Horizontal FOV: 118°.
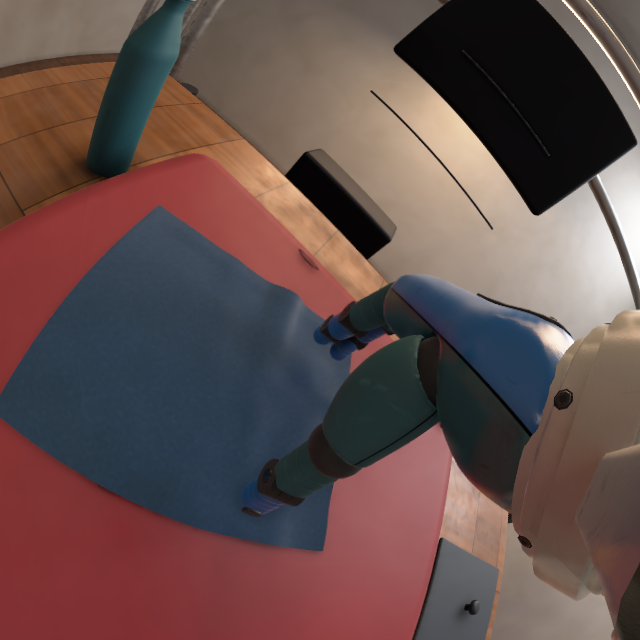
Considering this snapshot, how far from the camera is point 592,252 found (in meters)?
1.539

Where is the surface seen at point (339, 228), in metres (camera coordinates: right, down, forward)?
(0.079, -0.373, 1.222)

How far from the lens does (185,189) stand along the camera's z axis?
0.743 feet

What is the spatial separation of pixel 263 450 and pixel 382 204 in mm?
2076

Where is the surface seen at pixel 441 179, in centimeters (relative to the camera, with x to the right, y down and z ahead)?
(78.2, -90.4, 174.8)

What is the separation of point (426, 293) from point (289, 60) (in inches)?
90.55

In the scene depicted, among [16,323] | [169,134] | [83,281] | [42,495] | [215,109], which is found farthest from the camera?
[215,109]

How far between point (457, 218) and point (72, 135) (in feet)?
6.792

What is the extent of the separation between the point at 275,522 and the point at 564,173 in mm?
1086

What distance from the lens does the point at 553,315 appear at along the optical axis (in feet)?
6.289

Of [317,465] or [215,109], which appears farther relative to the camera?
[215,109]

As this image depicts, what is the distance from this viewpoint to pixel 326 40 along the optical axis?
142.4cm

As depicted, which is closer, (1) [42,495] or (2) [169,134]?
(1) [42,495]

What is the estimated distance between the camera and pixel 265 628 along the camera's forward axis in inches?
4.27

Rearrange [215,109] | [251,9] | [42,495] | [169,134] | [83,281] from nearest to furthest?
[42,495] < [83,281] < [169,134] < [251,9] < [215,109]

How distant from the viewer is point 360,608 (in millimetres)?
146

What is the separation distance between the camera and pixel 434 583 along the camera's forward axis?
0.700ft

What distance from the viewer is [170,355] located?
0.525 ft

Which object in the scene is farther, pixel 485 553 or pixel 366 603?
pixel 485 553

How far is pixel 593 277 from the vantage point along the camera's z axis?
1.620 m

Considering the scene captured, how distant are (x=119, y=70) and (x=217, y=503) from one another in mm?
337

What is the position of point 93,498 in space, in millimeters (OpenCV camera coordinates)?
(-104, 82, 99)

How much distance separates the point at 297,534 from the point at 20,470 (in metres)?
0.154
